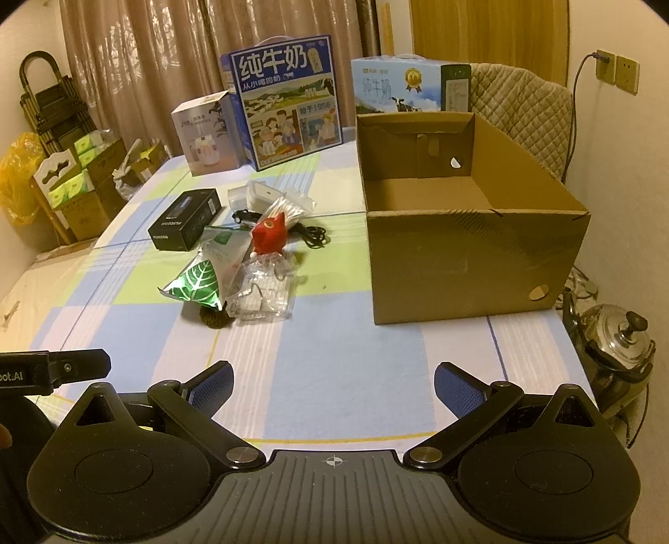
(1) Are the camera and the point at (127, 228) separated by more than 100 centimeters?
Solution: no
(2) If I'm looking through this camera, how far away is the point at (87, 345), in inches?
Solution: 13.4 inches
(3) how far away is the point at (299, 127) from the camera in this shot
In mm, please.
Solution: 615 millimeters
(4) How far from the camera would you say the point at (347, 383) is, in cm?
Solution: 27.4 centimeters
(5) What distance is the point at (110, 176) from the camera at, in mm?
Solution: 1089 millimeters
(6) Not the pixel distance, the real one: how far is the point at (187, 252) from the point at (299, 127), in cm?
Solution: 36.7 centimeters
